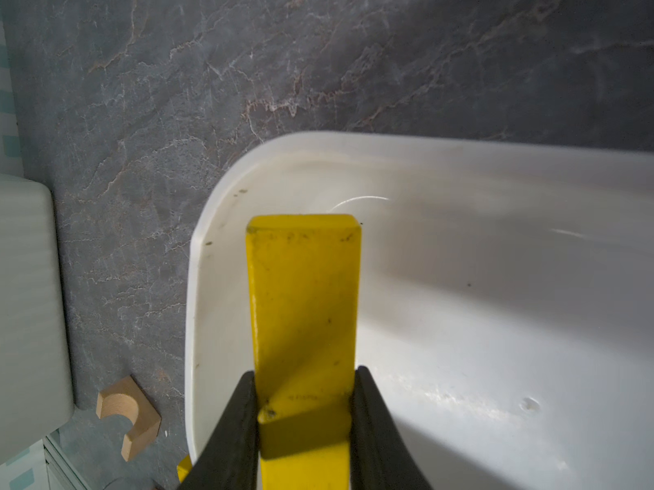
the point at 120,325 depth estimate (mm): 268
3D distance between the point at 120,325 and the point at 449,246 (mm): 314
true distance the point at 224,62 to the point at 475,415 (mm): 218
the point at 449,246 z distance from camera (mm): 121
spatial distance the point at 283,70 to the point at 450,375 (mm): 163
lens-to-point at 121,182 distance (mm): 230
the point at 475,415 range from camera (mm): 128
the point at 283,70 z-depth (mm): 145
